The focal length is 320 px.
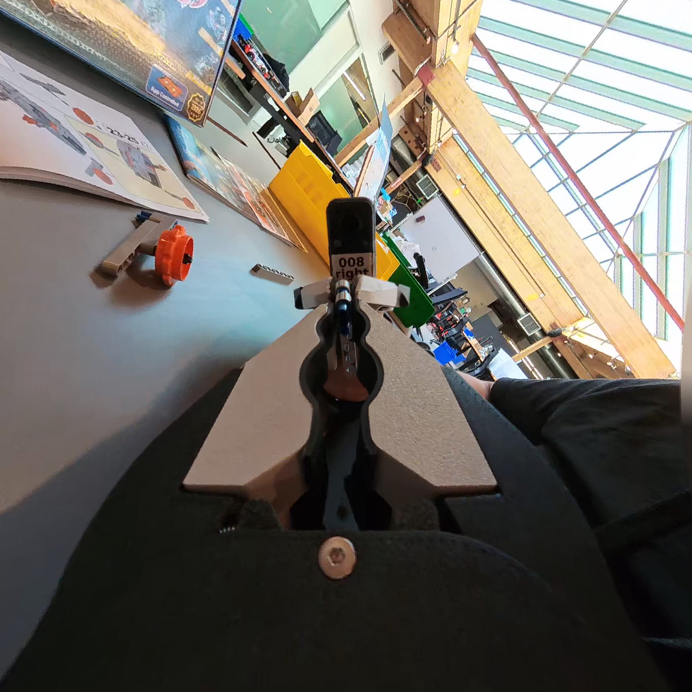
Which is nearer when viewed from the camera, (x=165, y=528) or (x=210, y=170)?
(x=165, y=528)

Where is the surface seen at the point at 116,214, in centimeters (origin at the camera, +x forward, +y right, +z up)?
(21.5, -15.7, 9.0)

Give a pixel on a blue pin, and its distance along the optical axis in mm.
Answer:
[343, 306], 143 mm

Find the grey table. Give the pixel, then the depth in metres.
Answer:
(70, 366), 0.137 metres

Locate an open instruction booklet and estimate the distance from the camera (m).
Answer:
(70, 136), 0.212 m

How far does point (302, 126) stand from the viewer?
2752 millimetres

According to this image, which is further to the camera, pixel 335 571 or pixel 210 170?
pixel 210 170

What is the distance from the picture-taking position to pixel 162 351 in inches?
7.12

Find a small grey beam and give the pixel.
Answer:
[273, 272]

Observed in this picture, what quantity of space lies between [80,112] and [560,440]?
0.499m

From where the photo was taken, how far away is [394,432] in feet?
0.249

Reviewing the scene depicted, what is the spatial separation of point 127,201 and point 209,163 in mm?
230

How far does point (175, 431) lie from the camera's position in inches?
3.03

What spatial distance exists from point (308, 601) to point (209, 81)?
1.678 ft

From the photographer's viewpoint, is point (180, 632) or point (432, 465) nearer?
point (180, 632)

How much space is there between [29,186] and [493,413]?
25.3cm

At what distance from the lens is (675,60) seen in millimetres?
3937

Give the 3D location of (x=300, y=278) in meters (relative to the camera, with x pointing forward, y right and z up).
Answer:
(0.449, -0.063, 0.098)

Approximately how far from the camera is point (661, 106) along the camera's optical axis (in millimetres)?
4615

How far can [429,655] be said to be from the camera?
0.042 meters

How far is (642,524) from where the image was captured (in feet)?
0.664

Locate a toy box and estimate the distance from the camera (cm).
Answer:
(123,17), 26.6 cm
